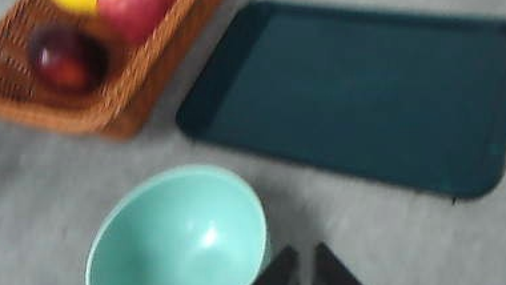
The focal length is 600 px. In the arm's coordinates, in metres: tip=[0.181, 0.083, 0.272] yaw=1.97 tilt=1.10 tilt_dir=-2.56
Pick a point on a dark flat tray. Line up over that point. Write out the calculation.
Dark flat tray: at (365, 89)
Spot straight below the gripper: below the picture
Offset right in the picture: about -0.028 m
Offset up in the picture: about 0.268 m
Picture right, in the arm's axes = (cos(yaw), sin(yaw)) = (cos(1.97), sin(1.97)) = (-0.389, 0.921)
Picture up, in the arm's axes = (-sin(yaw), cos(yaw)) = (-0.921, -0.389)
Move = offset right * picture right + offset up * picture up = -0.028 * (-0.389, 0.921) + 0.268 * (-0.921, -0.389) = (-0.236, -0.130) m
Target = tip + move = (0.181, 0.083) + (-0.236, -0.130) = (-0.055, -0.047) m
Length of the move = sqrt((-0.236)^2 + (-0.130)^2) = 0.269 m
Already lined up (within 0.02 m)? 0.269 >= 0.02, so no
